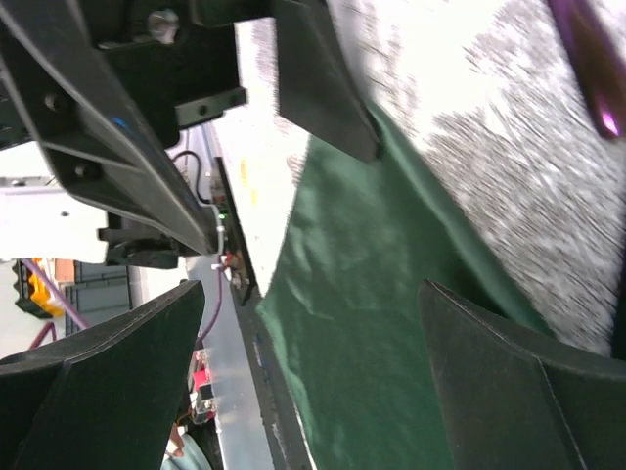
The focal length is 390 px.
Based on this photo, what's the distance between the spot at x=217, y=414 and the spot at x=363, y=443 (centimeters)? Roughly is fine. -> Just about 64 centimetres.
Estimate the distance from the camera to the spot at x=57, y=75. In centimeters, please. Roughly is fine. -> Its depth is about 12 centimetres.
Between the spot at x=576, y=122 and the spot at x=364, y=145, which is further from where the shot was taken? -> The spot at x=364, y=145.
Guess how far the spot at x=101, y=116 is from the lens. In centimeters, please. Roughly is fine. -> Roughly 12 centimetres.
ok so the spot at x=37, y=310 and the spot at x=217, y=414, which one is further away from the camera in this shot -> The spot at x=37, y=310 is further away.
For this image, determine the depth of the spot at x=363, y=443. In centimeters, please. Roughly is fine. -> About 23 centimetres from the camera.
